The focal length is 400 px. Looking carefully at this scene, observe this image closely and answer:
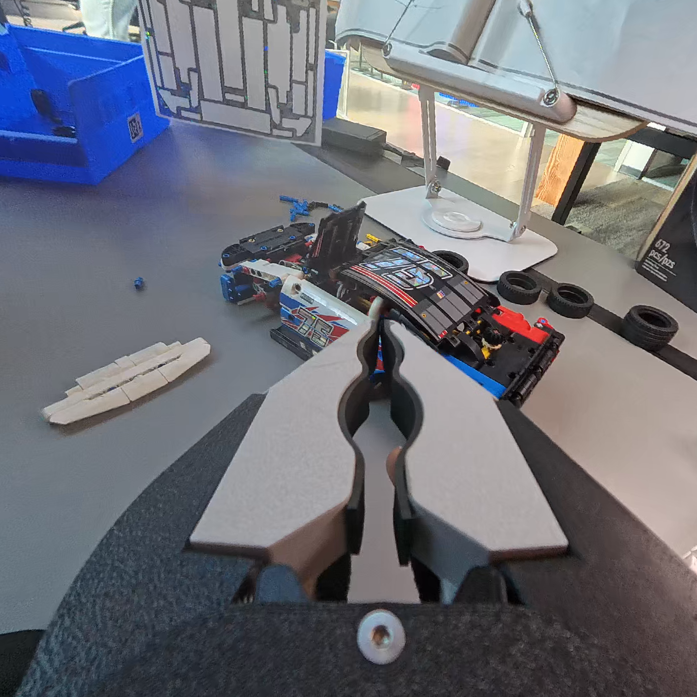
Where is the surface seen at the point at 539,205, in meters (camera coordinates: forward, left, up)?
(2.429, -1.238, 0.900)

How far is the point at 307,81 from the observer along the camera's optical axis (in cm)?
46.5

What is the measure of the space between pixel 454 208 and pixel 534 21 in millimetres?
214

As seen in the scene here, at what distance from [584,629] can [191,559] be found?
0.058m

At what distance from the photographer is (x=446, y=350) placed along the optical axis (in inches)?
9.84

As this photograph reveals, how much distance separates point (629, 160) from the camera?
311.5 centimetres

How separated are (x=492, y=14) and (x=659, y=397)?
356 millimetres

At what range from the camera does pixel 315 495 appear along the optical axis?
72 millimetres

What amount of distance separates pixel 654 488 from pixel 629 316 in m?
0.175

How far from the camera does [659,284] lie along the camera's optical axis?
0.424 m

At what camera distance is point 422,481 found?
7.3cm

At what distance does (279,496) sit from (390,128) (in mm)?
3904

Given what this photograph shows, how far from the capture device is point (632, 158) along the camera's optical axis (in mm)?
3097

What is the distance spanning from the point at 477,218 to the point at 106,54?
1.975 feet

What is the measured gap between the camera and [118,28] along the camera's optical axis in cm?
121.0

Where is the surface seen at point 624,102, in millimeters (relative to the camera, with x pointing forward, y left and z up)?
(284, -210, 184)

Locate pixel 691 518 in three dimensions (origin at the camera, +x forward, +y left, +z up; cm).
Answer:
(22.0, -21.2, -10.5)

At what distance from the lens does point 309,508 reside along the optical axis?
0.069 metres
